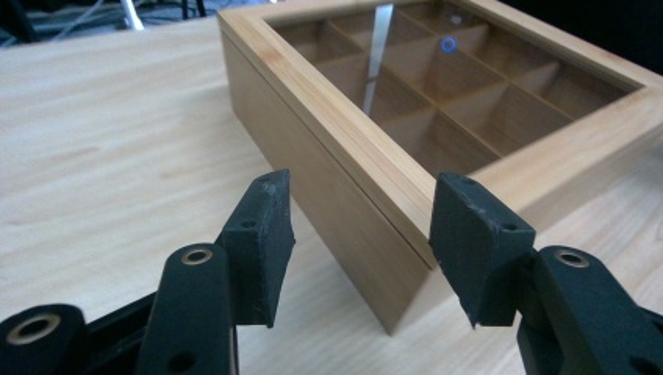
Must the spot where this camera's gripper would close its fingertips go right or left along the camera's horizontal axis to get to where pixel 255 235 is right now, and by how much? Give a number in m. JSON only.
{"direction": "left", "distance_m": 0.026}

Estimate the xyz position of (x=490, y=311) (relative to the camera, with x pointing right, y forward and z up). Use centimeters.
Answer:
(3.6, 7.8, -2.8)

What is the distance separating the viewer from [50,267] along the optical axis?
195 millimetres

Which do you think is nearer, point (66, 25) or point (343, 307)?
point (343, 307)

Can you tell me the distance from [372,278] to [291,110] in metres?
0.101

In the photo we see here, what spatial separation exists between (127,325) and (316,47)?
26.2 cm

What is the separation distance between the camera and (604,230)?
243 mm

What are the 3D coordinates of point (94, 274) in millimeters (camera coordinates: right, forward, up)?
(-137, 195, -50)

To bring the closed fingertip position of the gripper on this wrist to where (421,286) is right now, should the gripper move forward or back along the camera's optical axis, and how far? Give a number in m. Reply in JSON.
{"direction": "forward", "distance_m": 0.026}

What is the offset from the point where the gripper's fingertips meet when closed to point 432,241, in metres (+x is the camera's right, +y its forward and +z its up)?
(0.021, -0.011, -0.009)

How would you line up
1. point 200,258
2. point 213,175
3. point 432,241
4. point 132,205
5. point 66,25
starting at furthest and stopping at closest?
point 66,25 > point 213,175 > point 132,205 > point 432,241 > point 200,258

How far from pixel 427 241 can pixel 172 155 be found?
8.69 inches

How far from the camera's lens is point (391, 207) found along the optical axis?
137 millimetres

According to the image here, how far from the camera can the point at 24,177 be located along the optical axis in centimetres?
23.8

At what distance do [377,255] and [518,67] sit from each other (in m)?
0.229

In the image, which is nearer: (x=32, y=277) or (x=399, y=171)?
(x=399, y=171)

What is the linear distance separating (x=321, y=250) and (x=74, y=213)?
0.164 metres

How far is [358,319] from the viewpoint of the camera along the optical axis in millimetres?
189

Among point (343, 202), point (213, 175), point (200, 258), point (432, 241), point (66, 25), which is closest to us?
point (200, 258)

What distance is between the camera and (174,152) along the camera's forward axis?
0.264m

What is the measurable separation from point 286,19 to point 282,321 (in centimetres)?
21.5

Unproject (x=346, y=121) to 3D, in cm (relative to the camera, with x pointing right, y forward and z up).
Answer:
(0.7, 16.8, 3.3)

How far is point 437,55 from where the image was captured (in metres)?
0.271

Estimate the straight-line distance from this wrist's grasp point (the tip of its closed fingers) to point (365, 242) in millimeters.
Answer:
60

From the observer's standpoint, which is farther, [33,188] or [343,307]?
[33,188]

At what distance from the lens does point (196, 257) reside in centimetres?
7.0

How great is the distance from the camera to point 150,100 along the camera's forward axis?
0.999 ft
